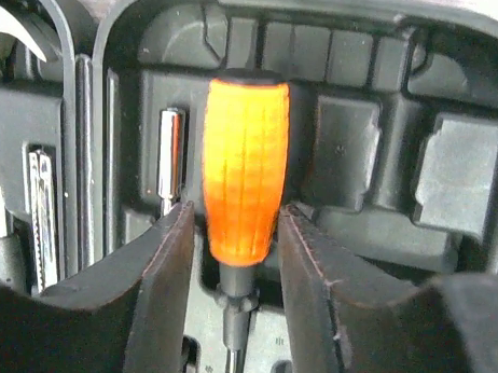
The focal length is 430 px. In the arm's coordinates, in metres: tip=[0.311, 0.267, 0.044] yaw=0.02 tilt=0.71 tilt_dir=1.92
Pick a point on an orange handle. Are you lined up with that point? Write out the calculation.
Orange handle: at (245, 125)
Where the gripper would land, going straight down: (234, 212)
Error right in the picture ≈ 0.007 m
Error up in the picture ≈ 0.033 m
Picture right, in the arm's axes = (cos(yaw), sin(yaw)) = (cos(0.02), sin(0.02)) = (1.000, 0.020)
Picture up, in the arm's axes = (-sin(yaw), cos(yaw)) = (-0.020, 1.000)
Move = error right · picture right + error up · picture up = 0.007 · (1.000, 0.020) + 0.033 · (-0.020, 1.000) = (0.006, 0.033) m
New position = tip + move = (0.311, 0.267) + (0.006, 0.033) = (0.317, 0.300) m
Distance to move = √(0.006² + 0.033²) = 0.034 m
Lined up (within 0.02 m)? 0.034 ≥ 0.02, so no
